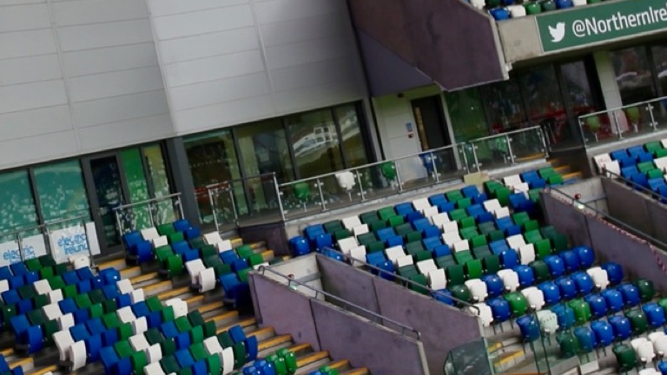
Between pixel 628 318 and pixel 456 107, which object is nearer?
pixel 628 318

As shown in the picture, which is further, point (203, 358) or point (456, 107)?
point (456, 107)

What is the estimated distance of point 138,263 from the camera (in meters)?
21.0

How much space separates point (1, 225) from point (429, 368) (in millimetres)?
6787

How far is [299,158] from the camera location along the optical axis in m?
25.8

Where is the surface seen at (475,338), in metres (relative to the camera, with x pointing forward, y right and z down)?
(18.67, 1.85, 1.96)

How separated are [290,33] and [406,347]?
28.9 feet

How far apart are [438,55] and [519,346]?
22.6ft

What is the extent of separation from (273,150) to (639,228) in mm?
6605

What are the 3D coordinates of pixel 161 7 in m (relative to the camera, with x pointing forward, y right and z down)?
(23.86, -2.93, -3.08)

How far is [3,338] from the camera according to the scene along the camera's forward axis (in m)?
17.4

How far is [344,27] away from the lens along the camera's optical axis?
85.8 feet

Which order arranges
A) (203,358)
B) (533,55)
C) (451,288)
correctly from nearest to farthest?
1. (203,358)
2. (451,288)
3. (533,55)

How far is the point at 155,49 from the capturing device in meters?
23.6

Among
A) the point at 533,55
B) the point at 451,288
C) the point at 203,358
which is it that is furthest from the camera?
the point at 533,55

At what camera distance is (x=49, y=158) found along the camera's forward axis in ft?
70.9

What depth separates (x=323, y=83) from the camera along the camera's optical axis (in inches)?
1012

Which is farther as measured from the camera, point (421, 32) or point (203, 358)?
point (421, 32)

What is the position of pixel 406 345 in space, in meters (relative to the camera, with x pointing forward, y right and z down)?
(18.39, 0.93, 2.03)

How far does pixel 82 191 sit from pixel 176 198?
60.2 inches

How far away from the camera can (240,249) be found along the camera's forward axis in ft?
69.6

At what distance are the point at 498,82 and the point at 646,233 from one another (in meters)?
6.10

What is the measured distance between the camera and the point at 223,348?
58.7ft
